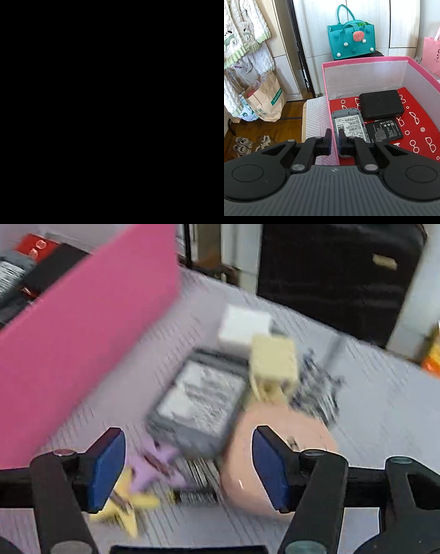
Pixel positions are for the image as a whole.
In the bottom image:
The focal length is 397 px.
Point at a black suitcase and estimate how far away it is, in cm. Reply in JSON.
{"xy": [342, 277], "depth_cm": 80.4}
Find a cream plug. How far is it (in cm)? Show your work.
Position in the image: (275, 362)
Edges: (249, 366), (298, 371)
Span in the image = √((298 − 249)² + (371 − 366)²) = 49 px
Actual span ≈ 3.4 cm
Distance = focal length × actual span ÷ span in the image = 397 × 3.4 ÷ 49 = 27.5 cm
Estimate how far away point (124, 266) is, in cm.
29.0
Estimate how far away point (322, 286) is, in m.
0.84
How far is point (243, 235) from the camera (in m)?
1.17
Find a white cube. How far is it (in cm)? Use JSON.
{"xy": [240, 324], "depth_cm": 33.3}
